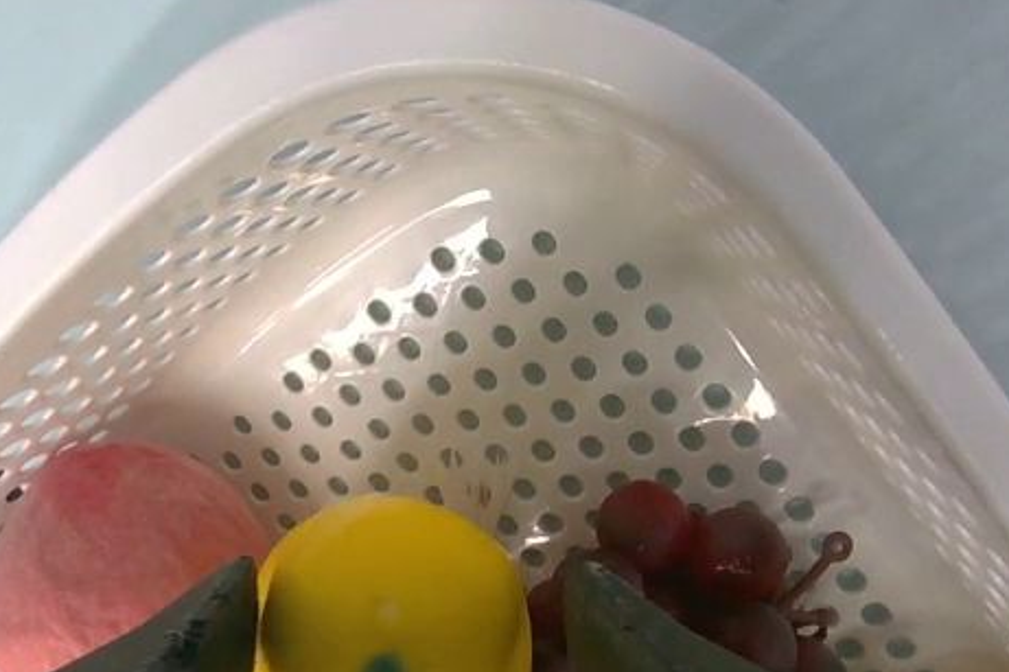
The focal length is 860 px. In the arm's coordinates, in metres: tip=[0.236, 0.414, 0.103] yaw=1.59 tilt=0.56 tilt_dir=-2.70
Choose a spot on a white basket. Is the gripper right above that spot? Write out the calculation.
White basket: at (432, 31)
Where the gripper would land: (412, 546)
Gap right in the image ≈ 0.006 m
Gap up in the image ≈ 0.082 m
Image right, in the arm's axes = (cos(yaw), sin(yaw)) = (cos(1.59), sin(1.59)) = (-0.019, 1.000)
Image up, in the arm's axes = (-sin(yaw), cos(yaw)) = (-1.000, -0.019)
Move = gap right × image right + gap up × image up = 0.006 × (-0.019, 1.000) + 0.082 × (-1.000, -0.019) = (-0.082, 0.004) m
Goal = tip + move = (0.236, 0.414) + (-0.082, 0.004) = (0.154, 0.418) m
Distance to move = √((-0.082)² + 0.004²) = 0.082 m
Lined up (within 0.02 m)? 0.082 ≥ 0.02, so no
